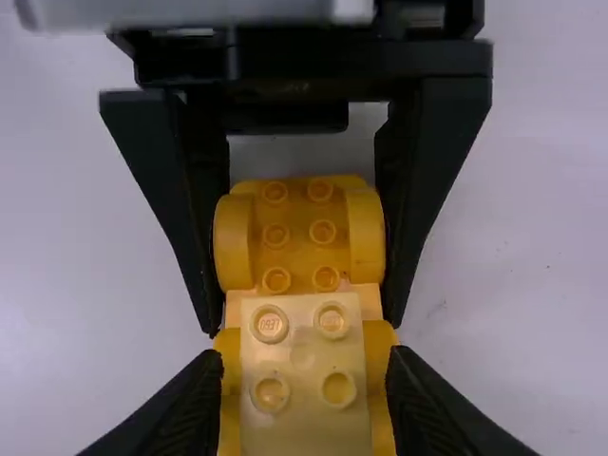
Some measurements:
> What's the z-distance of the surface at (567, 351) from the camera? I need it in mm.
132 mm.
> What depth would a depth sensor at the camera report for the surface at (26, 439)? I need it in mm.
129 mm.
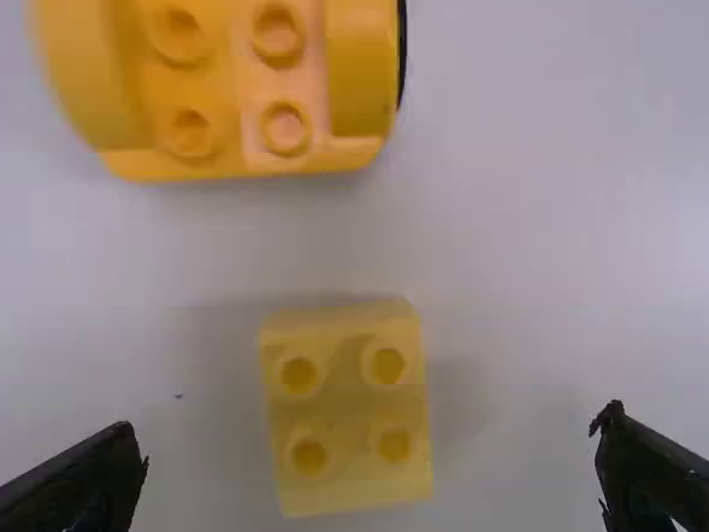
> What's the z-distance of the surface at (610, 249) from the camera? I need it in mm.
107 mm.
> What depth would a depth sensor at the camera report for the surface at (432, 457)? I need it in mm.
112 mm.
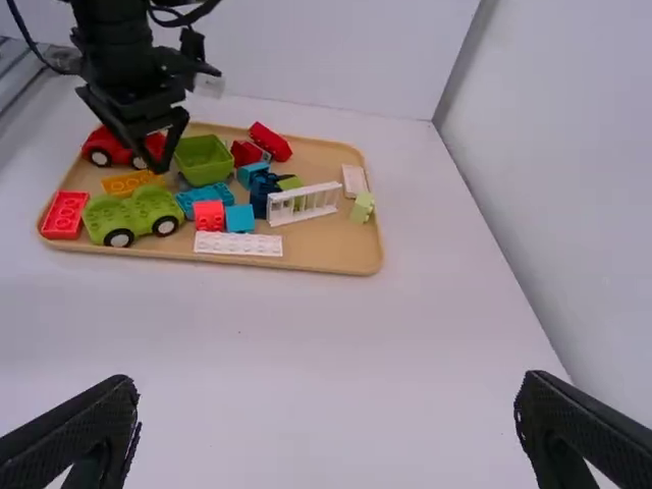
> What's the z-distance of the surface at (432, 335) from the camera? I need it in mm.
428 mm.
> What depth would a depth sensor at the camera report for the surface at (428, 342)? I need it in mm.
420 mm.
